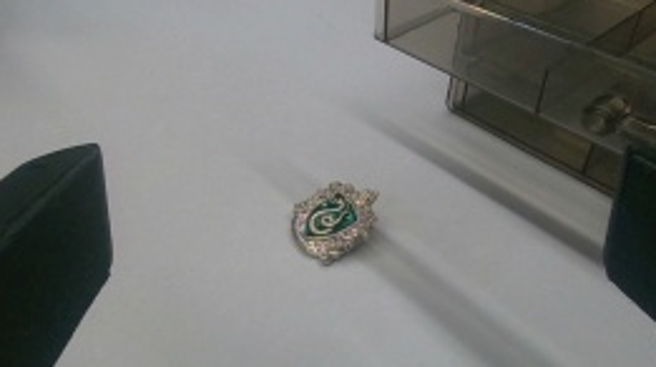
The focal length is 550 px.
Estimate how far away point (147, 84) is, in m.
0.339
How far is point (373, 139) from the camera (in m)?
0.291
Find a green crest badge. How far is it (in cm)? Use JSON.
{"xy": [330, 214], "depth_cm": 22.9}
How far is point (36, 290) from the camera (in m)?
0.068
